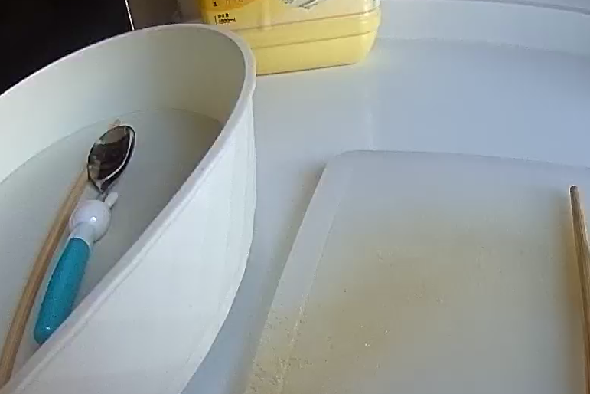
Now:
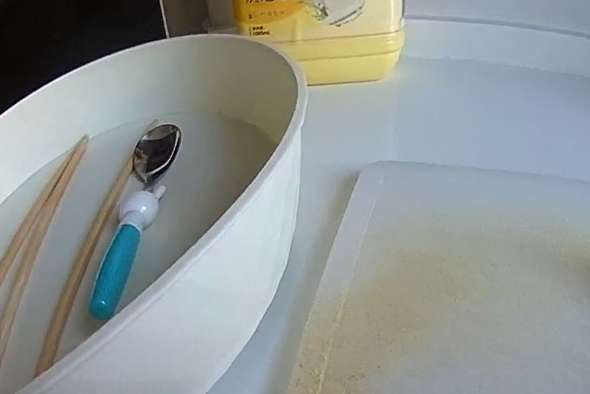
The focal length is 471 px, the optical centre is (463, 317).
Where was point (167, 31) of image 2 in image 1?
[132, 27]
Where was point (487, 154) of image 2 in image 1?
[469, 139]
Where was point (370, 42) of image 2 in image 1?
[342, 23]
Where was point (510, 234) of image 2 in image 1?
[492, 228]
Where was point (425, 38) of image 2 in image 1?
[404, 18]
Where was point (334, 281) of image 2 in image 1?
[293, 291]
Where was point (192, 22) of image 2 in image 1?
[160, 15]
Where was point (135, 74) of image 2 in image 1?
[90, 74]
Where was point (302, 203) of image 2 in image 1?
[265, 202]
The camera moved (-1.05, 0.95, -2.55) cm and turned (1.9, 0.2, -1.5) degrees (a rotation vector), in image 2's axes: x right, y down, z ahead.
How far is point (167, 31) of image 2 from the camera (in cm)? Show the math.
Same point in image 1: (132, 27)
Lens distortion: too large to triangulate
Estimated depth: about 28.4 cm
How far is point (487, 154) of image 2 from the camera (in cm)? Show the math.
Same point in image 1: (469, 139)
Lens distortion: too large to triangulate
Estimated depth: about 28.8 cm
